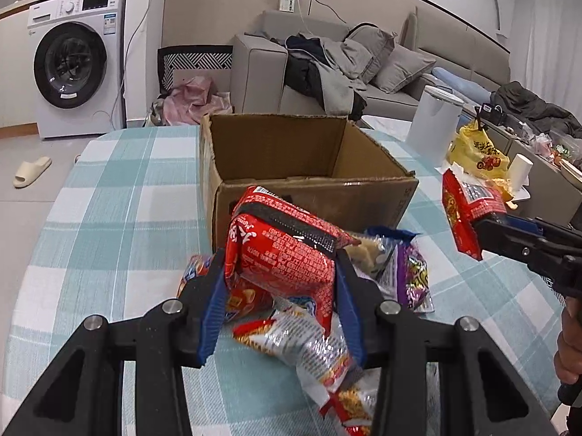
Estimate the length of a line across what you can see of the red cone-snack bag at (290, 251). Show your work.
Actual size: about 3.9 cm
Edge pixels: (271, 294), (308, 212)
Size in the image = sqrt((308 - 271)^2 + (294 - 212)^2) = 90 px
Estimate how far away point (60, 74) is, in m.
1.30
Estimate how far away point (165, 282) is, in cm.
27.5
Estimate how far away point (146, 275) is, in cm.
27.7
